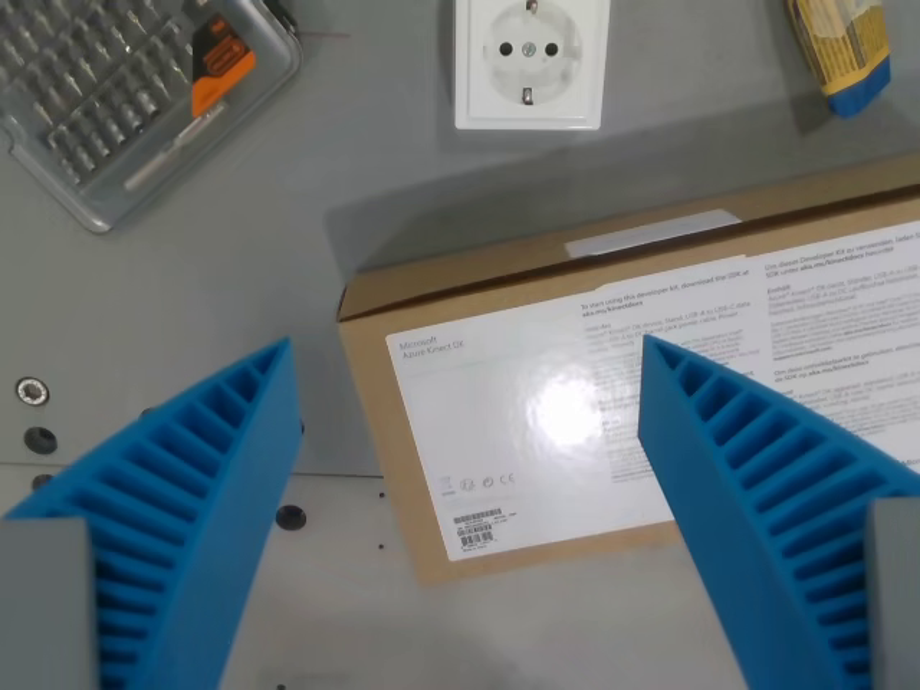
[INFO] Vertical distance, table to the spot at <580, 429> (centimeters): 6.3
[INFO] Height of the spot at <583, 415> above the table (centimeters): 6.3
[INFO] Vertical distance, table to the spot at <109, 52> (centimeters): 1.8
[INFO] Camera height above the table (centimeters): 41.8
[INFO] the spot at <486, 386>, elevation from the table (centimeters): 6.3
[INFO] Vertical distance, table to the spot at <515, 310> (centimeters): 6.2
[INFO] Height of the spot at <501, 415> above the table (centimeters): 6.3
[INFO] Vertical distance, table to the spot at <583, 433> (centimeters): 6.4
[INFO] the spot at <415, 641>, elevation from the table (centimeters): 0.0
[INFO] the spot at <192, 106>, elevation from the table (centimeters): 2.4
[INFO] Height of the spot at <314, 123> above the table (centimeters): 0.0
